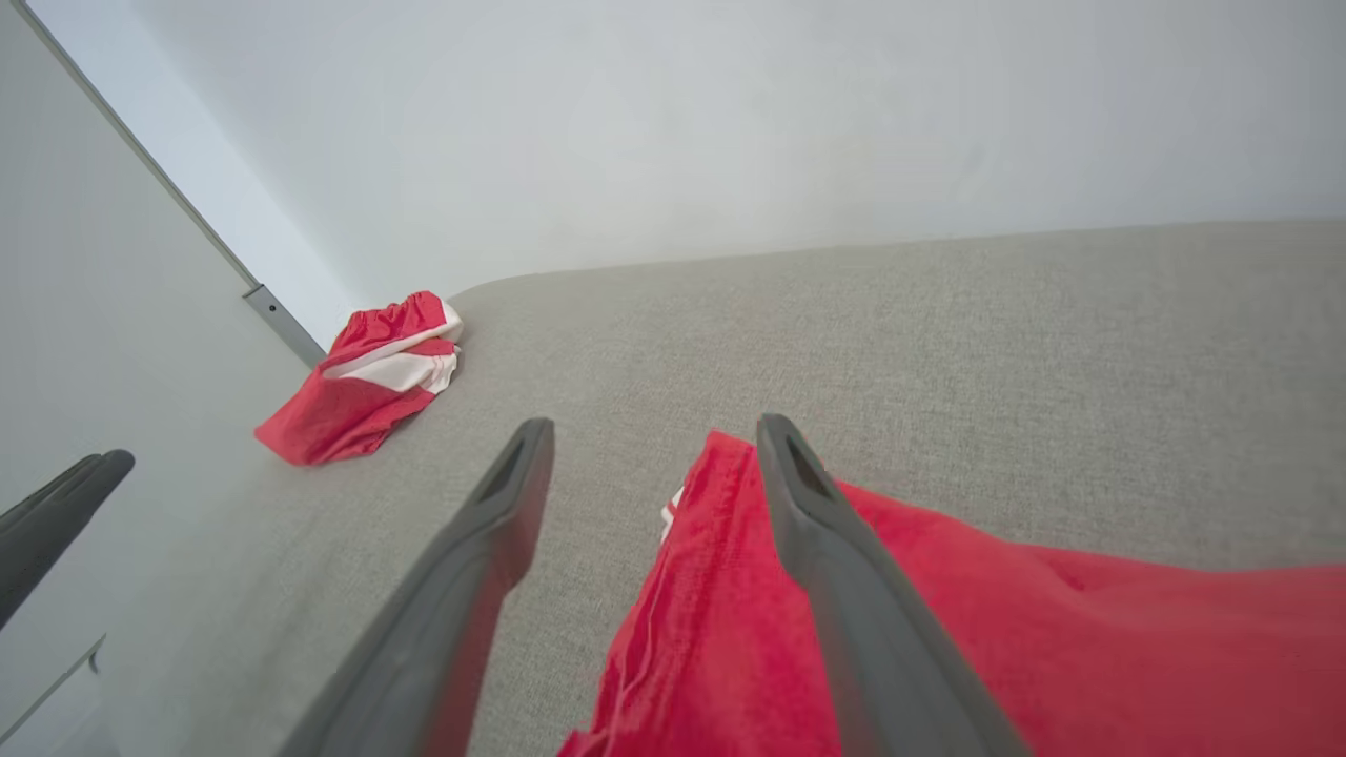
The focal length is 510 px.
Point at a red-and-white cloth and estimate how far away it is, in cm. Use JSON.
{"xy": [381, 376], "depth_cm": 36.5}
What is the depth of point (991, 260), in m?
0.29
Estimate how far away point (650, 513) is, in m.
0.23
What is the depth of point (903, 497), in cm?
19.3
